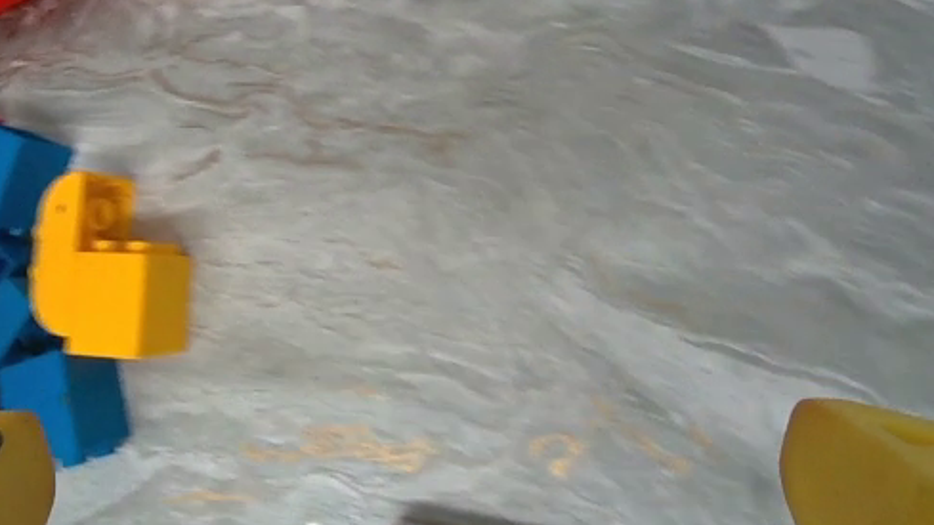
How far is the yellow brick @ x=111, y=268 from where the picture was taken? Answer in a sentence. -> Relative to the camera, the yellow brick @ x=111, y=268 sits at a depth of 0.28 meters.
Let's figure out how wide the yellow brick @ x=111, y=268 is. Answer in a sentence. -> For the yellow brick @ x=111, y=268, the width is 0.06 meters.
